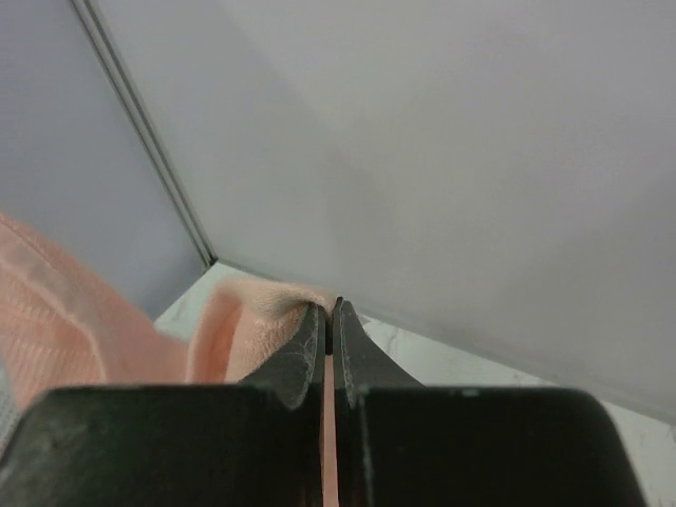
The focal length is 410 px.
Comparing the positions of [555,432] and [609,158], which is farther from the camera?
[609,158]

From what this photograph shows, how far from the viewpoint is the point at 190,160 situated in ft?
2.675

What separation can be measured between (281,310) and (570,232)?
0.456m

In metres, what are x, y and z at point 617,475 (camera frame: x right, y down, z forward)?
(0.021, 0.016, 0.030)

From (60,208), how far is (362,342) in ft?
2.639

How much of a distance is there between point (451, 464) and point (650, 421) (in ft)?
2.409

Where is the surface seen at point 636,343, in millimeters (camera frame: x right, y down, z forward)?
(395, 117, 536)

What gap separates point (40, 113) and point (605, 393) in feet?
3.245

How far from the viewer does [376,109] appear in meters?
0.524

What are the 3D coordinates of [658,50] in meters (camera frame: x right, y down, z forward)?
(0.273, -0.173, 0.346)

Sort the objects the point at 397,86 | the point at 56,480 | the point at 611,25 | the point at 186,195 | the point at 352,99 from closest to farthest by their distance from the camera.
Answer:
1. the point at 56,480
2. the point at 611,25
3. the point at 397,86
4. the point at 352,99
5. the point at 186,195

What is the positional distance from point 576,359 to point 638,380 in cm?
7.9

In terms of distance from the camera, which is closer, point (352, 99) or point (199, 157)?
point (352, 99)

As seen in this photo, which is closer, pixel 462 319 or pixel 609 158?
pixel 609 158

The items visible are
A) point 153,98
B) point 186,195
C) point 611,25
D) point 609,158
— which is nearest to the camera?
point 611,25

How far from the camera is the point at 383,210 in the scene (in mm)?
628

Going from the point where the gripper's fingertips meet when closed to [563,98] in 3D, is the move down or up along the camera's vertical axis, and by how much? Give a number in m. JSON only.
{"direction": "up", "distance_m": 0.175}

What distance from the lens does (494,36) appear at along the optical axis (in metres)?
0.403

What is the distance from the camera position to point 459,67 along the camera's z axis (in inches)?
17.27

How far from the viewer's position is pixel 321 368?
89mm

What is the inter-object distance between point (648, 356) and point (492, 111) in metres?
0.388

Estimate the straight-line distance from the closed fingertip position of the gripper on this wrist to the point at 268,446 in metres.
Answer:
0.109

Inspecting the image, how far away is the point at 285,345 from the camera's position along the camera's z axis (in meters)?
0.102

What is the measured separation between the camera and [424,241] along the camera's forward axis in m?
0.624

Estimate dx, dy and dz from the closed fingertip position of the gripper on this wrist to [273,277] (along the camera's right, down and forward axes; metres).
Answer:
(-0.141, 0.031, 0.789)

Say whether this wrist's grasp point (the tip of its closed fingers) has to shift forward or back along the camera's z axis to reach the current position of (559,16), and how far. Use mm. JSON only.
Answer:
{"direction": "forward", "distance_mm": 217}

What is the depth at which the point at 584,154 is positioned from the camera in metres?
0.427
